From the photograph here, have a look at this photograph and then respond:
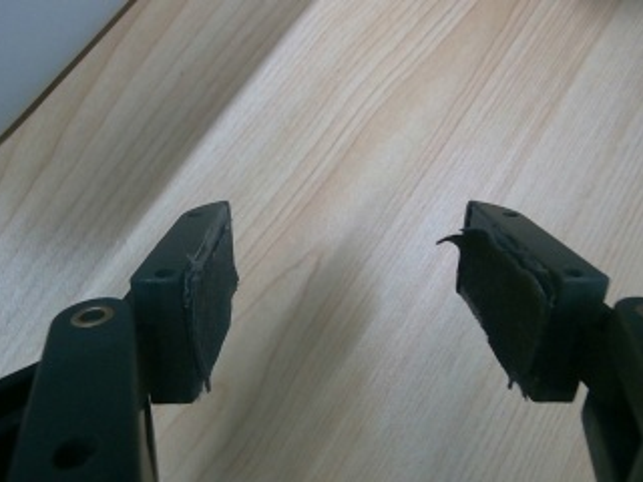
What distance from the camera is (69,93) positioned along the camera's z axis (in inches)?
5.18

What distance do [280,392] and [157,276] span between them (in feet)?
0.218

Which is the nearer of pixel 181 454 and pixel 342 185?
pixel 181 454

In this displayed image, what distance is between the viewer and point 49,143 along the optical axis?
5.06 inches

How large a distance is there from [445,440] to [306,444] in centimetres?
4.3

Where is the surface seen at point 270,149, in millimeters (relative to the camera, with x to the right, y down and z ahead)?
(-16, -29, 139)

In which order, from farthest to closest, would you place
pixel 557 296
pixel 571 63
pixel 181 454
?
1. pixel 571 63
2. pixel 181 454
3. pixel 557 296

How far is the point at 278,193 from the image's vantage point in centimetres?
13.8

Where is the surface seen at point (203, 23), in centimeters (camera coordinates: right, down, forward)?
(-3.9, -7.2, 14.2)

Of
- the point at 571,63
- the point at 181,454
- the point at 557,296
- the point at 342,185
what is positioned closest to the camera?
the point at 557,296

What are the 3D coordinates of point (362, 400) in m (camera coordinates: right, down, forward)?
(0.012, 0.048, 0.132)

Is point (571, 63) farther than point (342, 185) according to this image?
Yes

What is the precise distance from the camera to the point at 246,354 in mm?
128

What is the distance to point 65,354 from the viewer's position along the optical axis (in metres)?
0.063

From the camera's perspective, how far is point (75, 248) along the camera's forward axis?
0.125m

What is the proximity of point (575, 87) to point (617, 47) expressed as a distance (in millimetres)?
28

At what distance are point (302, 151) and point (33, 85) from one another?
0.259ft

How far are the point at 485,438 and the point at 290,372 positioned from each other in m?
0.065

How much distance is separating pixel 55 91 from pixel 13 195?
0.034 meters

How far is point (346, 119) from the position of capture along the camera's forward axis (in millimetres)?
145

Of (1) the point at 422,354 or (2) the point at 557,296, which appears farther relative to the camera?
(1) the point at 422,354

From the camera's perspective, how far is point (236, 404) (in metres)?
0.126

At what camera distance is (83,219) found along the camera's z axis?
12.7 cm
